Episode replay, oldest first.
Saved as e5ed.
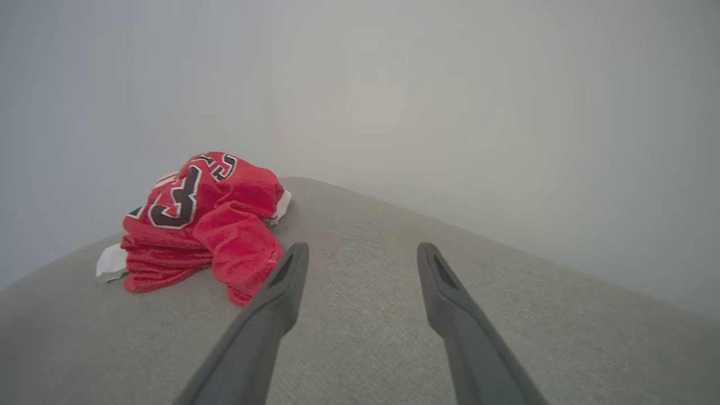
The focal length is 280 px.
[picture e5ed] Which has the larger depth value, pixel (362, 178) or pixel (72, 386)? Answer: pixel (362, 178)
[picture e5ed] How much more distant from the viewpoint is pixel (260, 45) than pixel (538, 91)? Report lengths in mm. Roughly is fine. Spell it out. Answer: three hundred fifty millimetres
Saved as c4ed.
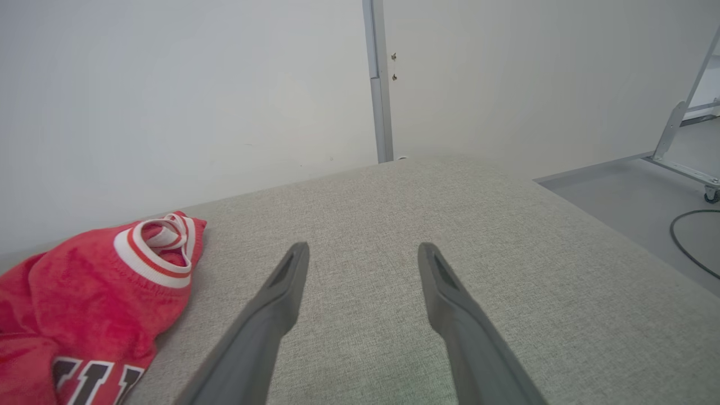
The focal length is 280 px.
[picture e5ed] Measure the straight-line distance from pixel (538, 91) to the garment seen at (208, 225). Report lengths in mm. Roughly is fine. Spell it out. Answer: four hundred twenty-four millimetres
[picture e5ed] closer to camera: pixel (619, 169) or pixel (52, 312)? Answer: pixel (52, 312)
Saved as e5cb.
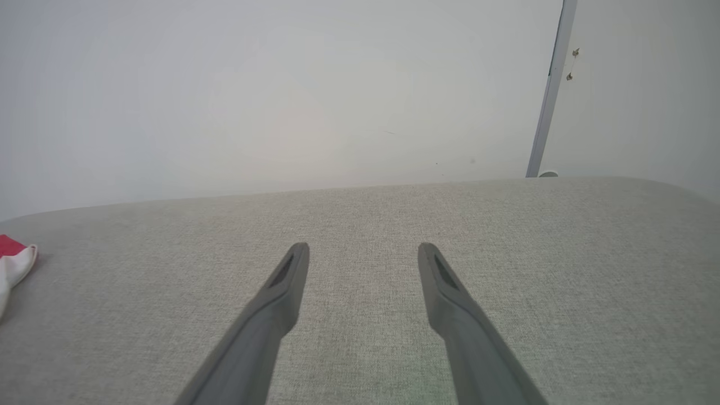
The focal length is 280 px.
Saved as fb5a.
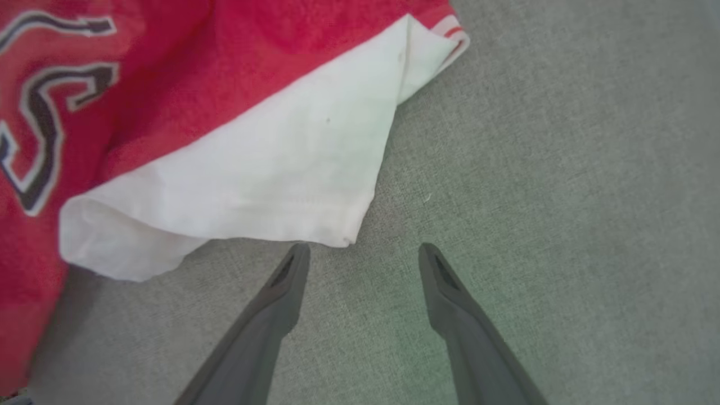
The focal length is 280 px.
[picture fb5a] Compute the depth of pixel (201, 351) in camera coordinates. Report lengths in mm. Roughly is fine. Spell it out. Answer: one hundred twenty-eight millimetres
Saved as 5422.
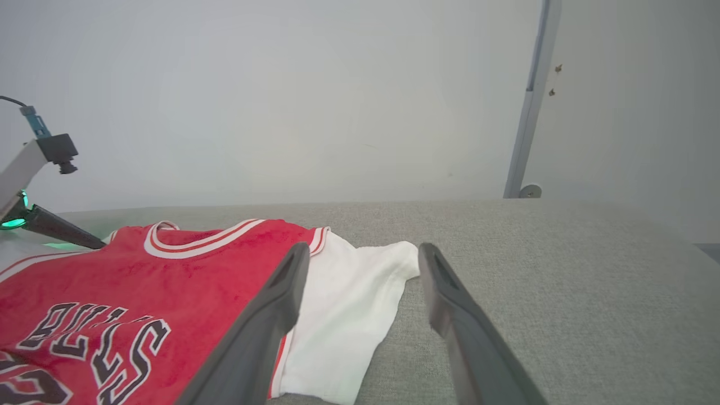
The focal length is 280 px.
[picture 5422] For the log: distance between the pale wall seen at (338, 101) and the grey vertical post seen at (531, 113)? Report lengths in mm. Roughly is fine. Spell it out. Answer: three hundred twenty-four millimetres
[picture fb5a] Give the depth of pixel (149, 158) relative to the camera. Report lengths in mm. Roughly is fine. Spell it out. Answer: one hundred sixteen millimetres
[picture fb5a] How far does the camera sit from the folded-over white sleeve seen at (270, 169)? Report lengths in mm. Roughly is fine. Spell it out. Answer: one hundred four millimetres
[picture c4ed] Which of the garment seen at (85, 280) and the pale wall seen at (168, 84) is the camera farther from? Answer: the pale wall
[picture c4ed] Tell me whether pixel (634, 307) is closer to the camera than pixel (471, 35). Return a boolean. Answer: true
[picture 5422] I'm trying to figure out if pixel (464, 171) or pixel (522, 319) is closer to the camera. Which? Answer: pixel (522, 319)
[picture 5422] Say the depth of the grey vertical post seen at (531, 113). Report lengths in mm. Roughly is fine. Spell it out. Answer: four hundred sixty-four millimetres
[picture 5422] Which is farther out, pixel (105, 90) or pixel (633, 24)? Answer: pixel (105, 90)
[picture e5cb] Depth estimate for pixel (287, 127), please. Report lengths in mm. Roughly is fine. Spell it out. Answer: four hundred seventy-one millimetres
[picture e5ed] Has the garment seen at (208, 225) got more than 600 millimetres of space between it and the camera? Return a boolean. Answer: false
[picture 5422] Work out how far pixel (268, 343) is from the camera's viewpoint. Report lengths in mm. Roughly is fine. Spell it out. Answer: sixty-nine millimetres
